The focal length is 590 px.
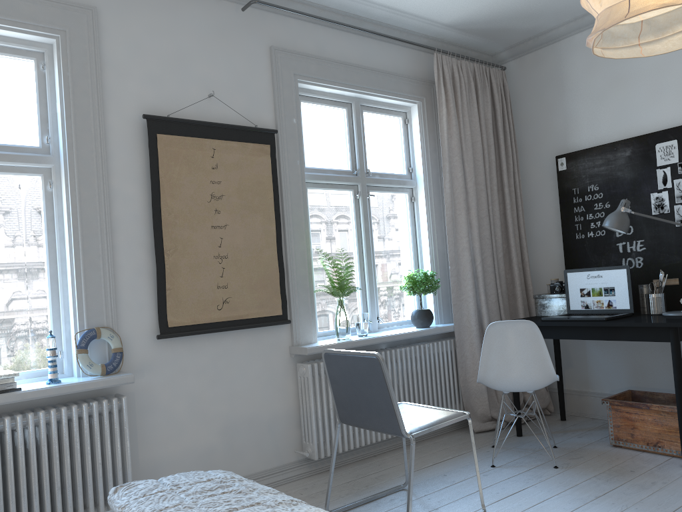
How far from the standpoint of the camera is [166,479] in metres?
1.60

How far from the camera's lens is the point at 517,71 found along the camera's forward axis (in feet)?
15.2

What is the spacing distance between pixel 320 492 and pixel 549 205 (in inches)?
107

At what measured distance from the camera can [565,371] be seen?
4.41m

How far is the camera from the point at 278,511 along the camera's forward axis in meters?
1.29

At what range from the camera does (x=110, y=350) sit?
111 inches

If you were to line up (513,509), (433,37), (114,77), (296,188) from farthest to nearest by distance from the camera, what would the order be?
(433,37) → (296,188) → (114,77) → (513,509)

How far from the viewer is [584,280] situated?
386cm

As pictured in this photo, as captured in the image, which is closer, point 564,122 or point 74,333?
point 74,333

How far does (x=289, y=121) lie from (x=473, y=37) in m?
1.70

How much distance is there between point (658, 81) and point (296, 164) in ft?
7.86

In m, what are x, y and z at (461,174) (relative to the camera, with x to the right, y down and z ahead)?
(0.84, -0.64, 4.12)

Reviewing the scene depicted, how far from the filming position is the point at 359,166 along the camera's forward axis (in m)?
3.98

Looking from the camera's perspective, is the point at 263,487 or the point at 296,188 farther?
the point at 296,188

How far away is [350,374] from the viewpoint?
261cm

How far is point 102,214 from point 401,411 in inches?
67.9

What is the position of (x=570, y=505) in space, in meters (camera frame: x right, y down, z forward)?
(1.05, 1.09, 2.71)

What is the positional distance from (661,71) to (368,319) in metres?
2.46

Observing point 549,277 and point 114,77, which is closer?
point 114,77

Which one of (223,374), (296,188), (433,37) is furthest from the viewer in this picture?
(433,37)

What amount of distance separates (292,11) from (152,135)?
3.65 feet

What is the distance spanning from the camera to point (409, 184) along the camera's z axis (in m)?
4.26

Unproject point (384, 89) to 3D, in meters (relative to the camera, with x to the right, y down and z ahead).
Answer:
(0.30, -1.21, 4.05)
